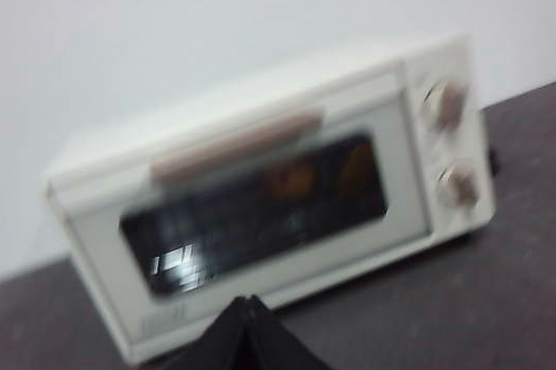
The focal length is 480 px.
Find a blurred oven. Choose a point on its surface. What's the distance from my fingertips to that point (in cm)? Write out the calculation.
Where the fingertips would meet: at (249, 329), depth ≈ 12.3 cm
Blurred oven: at (250, 110), depth ≈ 36.1 cm
Forward = object depth − fingertip depth = 36.1 − 12.3 = 23.8 cm
Right of the fingertips ≈ 0.2 cm
Down from the fingertips ≈ -10.9 cm
Total distance = √(forward² + right² + down²) = √(23.8² + 0.2² + (-10.9)²) = 26.2 cm
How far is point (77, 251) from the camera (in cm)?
37.5
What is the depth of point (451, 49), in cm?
37.8
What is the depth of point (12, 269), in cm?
78.9
